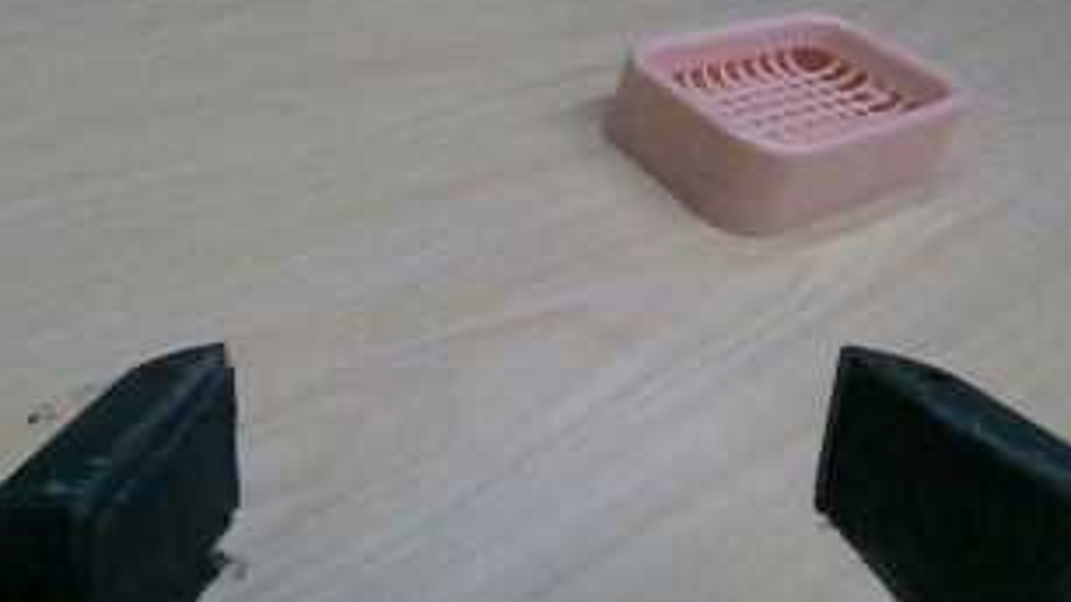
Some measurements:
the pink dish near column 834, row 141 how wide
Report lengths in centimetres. around 13.0 cm
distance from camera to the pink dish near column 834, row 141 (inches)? around 9.8 in
